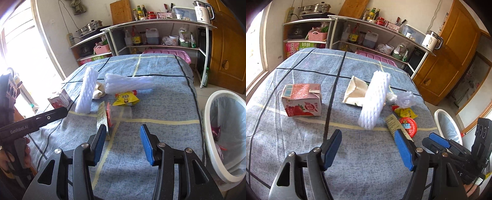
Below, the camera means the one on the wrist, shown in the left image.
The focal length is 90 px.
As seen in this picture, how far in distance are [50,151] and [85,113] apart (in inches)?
5.36

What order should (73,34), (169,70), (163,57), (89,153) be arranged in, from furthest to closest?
(73,34) → (163,57) → (169,70) → (89,153)

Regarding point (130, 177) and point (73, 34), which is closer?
point (130, 177)

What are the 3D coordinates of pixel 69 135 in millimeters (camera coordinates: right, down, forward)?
(-118, 72, 182)

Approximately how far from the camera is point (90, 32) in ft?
2.782

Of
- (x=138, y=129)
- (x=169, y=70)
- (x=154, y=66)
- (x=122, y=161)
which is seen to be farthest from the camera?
(x=154, y=66)

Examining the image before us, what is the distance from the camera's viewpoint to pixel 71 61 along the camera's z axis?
119.3 cm

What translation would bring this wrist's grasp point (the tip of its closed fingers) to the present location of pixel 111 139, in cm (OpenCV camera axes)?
(-2.0, 2.7, 2.7)

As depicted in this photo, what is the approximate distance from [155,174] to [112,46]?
44.09 inches

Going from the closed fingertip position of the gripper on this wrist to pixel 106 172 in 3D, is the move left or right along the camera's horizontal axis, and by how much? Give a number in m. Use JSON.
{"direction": "left", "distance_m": 0.025}

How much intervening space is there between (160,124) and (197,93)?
0.967 metres

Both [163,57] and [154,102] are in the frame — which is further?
[163,57]

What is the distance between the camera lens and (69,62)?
117.5cm

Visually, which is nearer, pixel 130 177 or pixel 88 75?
pixel 130 177

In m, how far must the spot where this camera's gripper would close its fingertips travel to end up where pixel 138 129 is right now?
0.038

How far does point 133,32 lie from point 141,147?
1.240m

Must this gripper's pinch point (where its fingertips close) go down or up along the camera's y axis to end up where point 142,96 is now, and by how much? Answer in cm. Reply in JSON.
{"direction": "up", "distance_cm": 5.3}

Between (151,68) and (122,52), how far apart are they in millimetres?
962

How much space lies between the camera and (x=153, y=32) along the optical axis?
0.836 metres

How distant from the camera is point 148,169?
104mm

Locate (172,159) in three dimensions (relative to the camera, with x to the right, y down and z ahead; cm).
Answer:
(3.8, 4.3, 5.6)

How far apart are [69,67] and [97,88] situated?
1336mm

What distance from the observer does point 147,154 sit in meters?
0.077

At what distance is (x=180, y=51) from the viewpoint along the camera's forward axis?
839 millimetres

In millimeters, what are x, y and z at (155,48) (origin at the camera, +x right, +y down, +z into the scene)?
(425, -700, 1005)

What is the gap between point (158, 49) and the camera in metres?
0.991

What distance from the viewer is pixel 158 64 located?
30.2 cm
